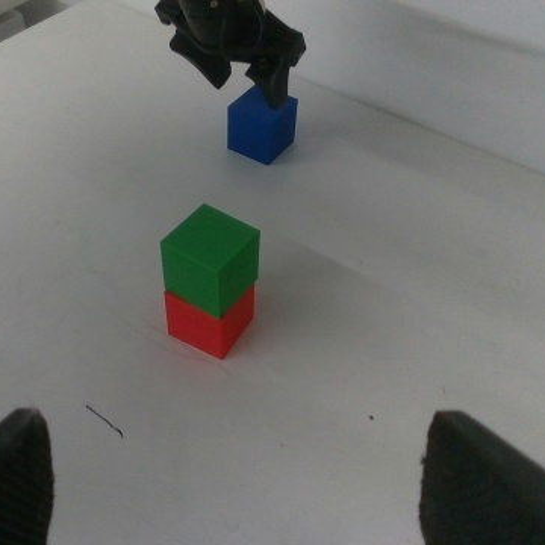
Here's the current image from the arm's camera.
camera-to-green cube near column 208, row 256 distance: 0.456m
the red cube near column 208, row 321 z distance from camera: 0.492m
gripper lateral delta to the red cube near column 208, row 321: Left 0.002m
